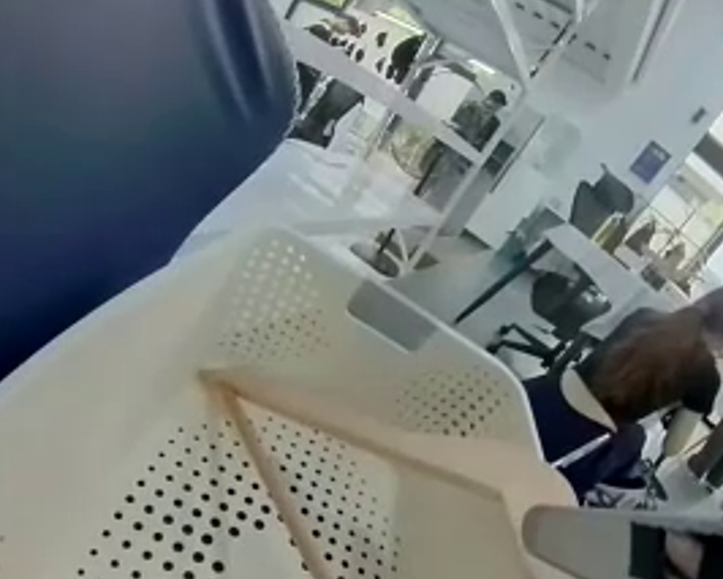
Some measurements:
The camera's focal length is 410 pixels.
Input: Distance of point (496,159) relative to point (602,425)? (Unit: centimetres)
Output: About 414.9 centimetres apart.
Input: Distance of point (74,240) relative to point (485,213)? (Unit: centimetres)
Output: About 494.5 centimetres apart.
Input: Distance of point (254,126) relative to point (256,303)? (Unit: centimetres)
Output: About 13.3 centimetres apart.
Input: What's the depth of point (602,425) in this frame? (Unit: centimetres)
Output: Roughly 96.9 centimetres from the viewpoint.
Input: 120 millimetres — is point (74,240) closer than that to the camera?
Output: no
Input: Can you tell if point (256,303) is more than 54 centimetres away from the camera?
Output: no
